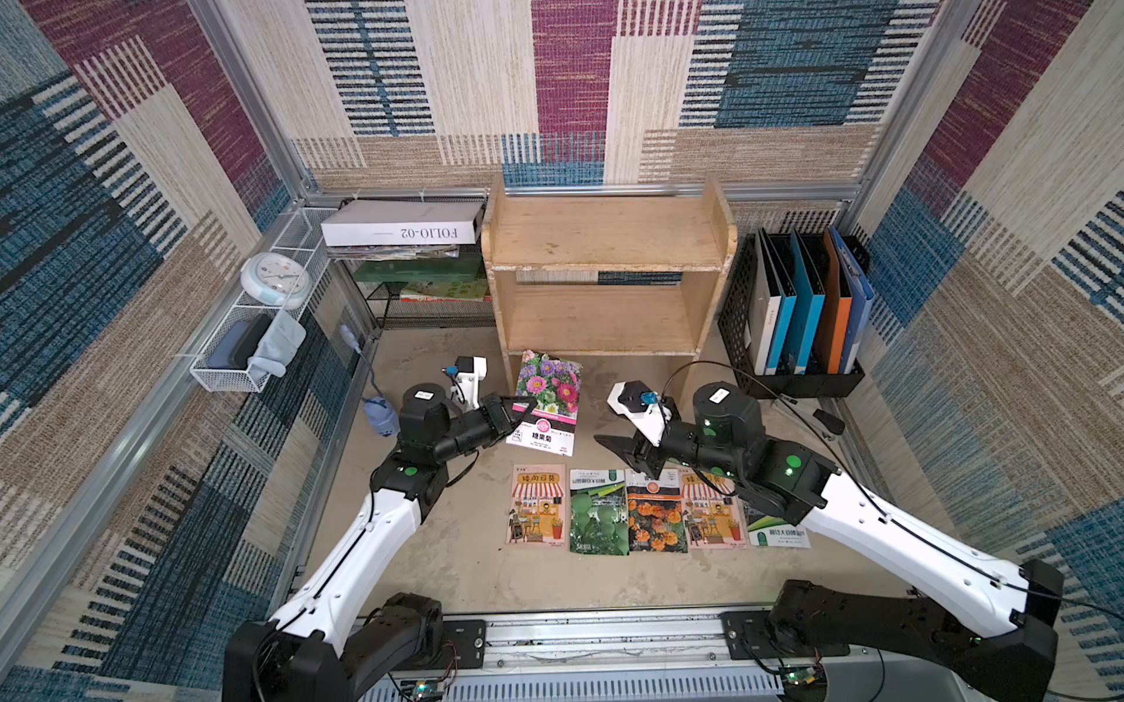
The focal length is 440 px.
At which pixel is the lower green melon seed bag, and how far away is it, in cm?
(599, 526), 87.4 cm
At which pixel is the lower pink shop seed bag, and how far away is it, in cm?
(537, 513), 89.2 cm
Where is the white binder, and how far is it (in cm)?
(765, 313), 87.3 cm
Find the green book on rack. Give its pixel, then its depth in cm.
(423, 276), 95.3 cm
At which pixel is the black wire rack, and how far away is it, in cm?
(445, 285), 103.9 cm
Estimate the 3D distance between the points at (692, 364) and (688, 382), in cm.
42.0
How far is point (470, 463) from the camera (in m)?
0.692
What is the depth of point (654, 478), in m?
0.608
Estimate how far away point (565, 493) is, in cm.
91.6
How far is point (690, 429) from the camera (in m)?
0.576
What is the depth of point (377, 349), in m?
1.192
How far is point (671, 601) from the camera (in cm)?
79.7
